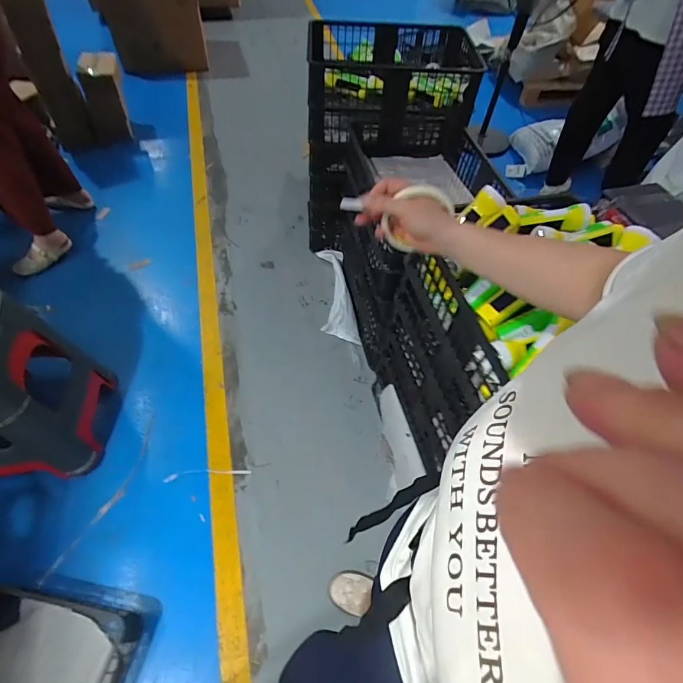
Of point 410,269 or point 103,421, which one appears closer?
point 410,269

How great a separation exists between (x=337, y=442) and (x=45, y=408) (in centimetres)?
90.0

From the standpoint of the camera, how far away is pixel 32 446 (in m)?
1.139

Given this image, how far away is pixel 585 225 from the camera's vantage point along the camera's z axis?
2.732 ft

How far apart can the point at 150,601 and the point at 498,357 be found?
45.85 inches

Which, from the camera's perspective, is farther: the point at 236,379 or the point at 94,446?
the point at 236,379

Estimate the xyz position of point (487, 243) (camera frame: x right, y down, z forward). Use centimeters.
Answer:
(17.0, -11.4, 46.5)

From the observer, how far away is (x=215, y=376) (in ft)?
5.107

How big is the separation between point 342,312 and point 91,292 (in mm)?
1360

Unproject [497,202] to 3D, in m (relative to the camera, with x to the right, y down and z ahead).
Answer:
(0.314, -0.281, 0.803)

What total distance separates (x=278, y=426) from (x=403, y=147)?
1261mm

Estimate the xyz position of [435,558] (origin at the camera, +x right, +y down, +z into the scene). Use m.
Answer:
(0.058, 0.134, 0.245)

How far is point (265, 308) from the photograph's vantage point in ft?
6.058

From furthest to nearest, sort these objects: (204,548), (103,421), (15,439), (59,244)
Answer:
(59,244) → (103,421) → (204,548) → (15,439)

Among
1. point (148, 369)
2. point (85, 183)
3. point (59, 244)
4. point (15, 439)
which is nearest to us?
point (15, 439)

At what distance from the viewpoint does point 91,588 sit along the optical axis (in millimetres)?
1119

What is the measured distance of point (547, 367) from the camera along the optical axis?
26.0 cm

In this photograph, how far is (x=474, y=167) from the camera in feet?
4.511

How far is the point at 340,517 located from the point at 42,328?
42.50 inches

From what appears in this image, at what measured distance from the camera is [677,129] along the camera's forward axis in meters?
1.892

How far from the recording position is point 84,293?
2.055m

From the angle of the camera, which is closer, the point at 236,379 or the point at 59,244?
the point at 236,379

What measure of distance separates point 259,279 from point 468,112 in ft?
3.817
